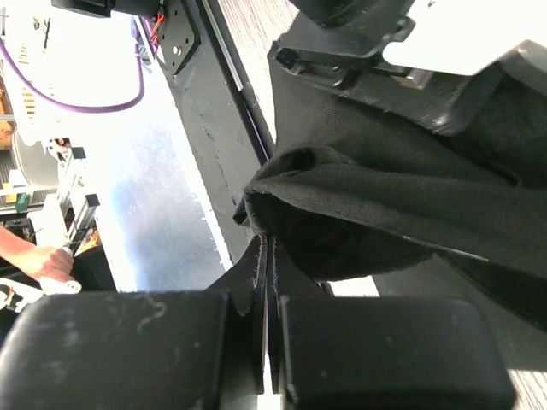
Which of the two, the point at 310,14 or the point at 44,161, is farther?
the point at 44,161

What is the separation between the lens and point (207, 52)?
0.373 m

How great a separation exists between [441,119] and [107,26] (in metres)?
0.620

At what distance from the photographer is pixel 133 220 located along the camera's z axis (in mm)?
607

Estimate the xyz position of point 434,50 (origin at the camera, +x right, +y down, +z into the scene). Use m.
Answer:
(0.044, -0.042, 0.091)

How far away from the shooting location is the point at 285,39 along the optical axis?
0.493ft

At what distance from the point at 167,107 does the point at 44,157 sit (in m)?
1.347

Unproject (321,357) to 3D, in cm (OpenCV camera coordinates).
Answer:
(0.4, 1.4, 3.1)

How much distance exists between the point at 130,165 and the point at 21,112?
793mm

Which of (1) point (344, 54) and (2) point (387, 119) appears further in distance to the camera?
(2) point (387, 119)

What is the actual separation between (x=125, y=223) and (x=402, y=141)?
1.931 ft

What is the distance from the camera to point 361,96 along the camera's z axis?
129 millimetres

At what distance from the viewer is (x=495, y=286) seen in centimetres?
18.0

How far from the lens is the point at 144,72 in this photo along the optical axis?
1.585ft

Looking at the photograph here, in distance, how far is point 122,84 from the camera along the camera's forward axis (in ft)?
1.788

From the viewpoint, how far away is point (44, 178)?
146.9cm

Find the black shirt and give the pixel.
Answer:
[385,205]
